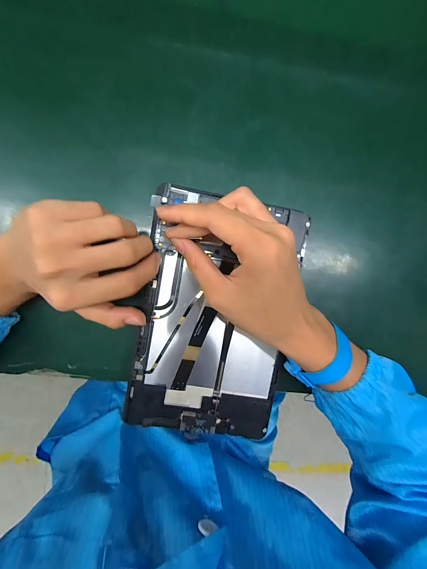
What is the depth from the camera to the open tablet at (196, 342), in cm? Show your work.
Edges: (215, 193), (166, 427)
Physical size across the view: about 24.3 cm
Size in the image = sqrt((215 - 166)^2 + (427 - 193)^2) = 239 px
Focal length: about 260 px
Distance = focal length * physical size / size in the image = 260 * 24.3 / 239 = 26.4 cm
